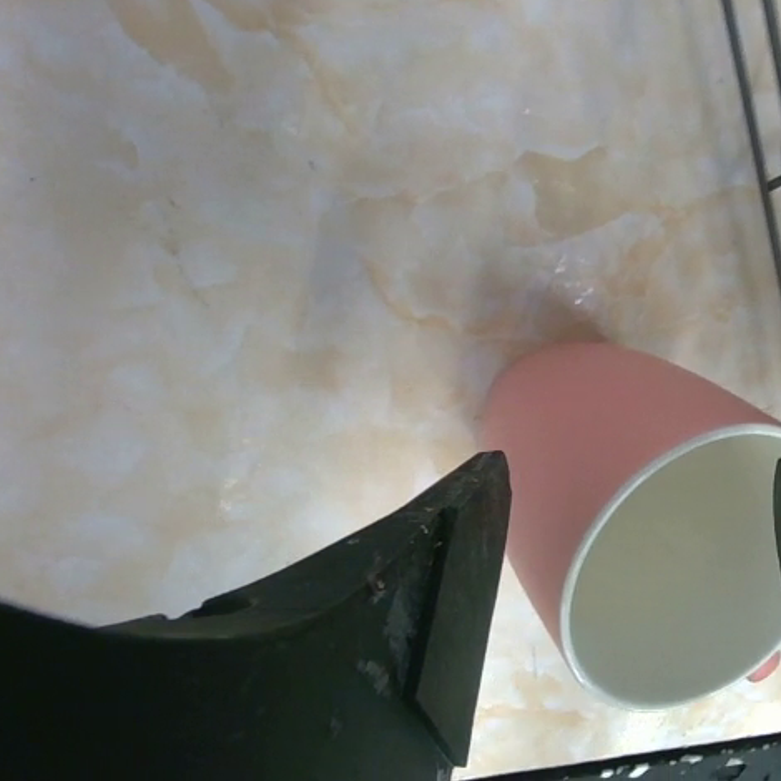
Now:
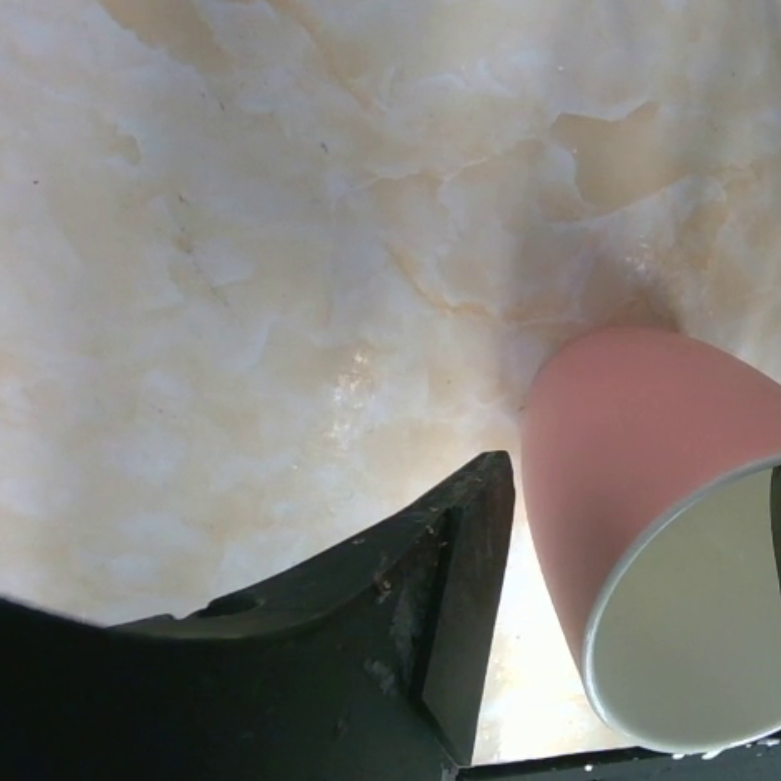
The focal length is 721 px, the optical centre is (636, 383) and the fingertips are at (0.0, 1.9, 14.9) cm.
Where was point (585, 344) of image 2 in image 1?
[541, 358]
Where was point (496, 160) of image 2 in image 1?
[465, 187]
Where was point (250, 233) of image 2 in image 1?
[234, 239]
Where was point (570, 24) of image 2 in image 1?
[536, 75]
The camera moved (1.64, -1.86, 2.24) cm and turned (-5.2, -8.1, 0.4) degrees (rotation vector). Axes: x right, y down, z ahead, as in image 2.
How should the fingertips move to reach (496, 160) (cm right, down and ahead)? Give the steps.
Same point in image 1: (465, 187)
Lens distortion: small
Corrected for the turn = (465, 187) rotated by (5.2, 8.1, -0.4) degrees = (565, 121)
Disparity in x = 565 - 496 = 69 px
Pixels from centre = 565 - 636 = -71 px
Depth = (focal length × move right - pixels from centre × move ahead) / disparity = (721 × 1.64 - (-71) × 2.24) / 69 = (1182.44 - (-159.04)) / 69 = 1341.48 / 69 = 19.4 cm
Right of the camera = (x - centre x) × depth / focal length = (496 - 636) × 19.4 / 721 = -3.8 cm
Down from the camera = (y - centre y) × depth / focal length = (160 - 383) × 19.4 / 721 = -6.0 cm
Offset = (right, down, depth) - fingertips = (-3.8, -6.0, 19.4) - (0.0, 1.9, 14.9) = (-3.8, -7.9, 4.5) cm
Would closing now pinch that exact spot? no
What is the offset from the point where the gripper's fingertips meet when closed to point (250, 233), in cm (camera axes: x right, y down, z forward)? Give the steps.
Same point in image 1: (234, 239)
Lens distortion: small
Corrected for the turn = (234, 239) rotated by (5.2, 8.1, -0.4) degrees = (351, 184)
Disparity in x = 351 - 250 = 101 px
Pixels from centre = 351 - 636 = -285 px
Depth = (focal length × move right - pixels from centre × move ahead) / disparity = (721 × 1.64 - (-285) × 2.24) / 101 = (1182.44 - (-638.4)) / 101 = 1820.84 / 101 = 18.0 cm
Right of the camera ≈ -9.8 cm
Down from the camera ≈ -3.8 cm
Offset = (right, down, depth) - fingertips = (-9.8, -3.8, 18.0) - (0.0, 1.9, 14.9) = (-9.8, -5.7, 3.1) cm
Would closing now pinch that exact spot? no
